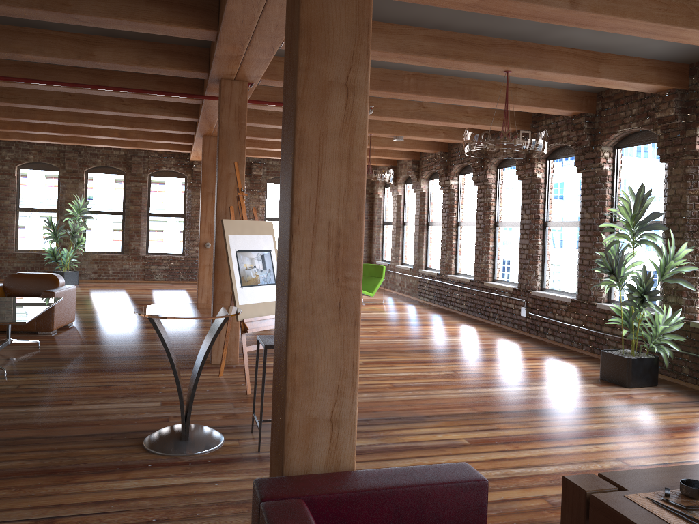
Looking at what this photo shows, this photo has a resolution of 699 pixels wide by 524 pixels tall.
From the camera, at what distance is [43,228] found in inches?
536

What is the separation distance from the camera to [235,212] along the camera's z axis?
6556 mm

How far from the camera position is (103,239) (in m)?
15.0

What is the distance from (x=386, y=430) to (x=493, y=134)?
111 inches

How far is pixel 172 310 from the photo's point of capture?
163 inches

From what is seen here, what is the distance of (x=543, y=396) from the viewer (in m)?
5.71

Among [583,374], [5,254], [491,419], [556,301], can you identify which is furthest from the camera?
[5,254]

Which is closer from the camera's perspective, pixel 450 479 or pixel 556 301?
pixel 450 479

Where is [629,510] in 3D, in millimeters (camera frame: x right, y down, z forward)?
(998, 983, 2153)

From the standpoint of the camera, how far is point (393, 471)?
7.55 ft

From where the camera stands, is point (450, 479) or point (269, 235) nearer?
point (450, 479)

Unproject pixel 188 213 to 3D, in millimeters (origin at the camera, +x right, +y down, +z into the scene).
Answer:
(-4111, -514, 15397)

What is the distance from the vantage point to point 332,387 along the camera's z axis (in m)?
2.33

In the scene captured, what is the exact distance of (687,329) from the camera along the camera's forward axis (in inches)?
250

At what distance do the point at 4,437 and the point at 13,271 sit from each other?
11.6 m

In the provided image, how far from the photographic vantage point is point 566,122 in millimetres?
8380

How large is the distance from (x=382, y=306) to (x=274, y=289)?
640 centimetres

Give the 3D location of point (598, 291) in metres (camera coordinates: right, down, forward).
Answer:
(3.20, 0.74, 7.78)

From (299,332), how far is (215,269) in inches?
173

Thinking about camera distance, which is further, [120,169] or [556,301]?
[120,169]

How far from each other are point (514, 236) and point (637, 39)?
185 inches

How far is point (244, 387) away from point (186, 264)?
10216mm

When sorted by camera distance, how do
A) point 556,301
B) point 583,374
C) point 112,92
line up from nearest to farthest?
point 583,374 → point 112,92 → point 556,301
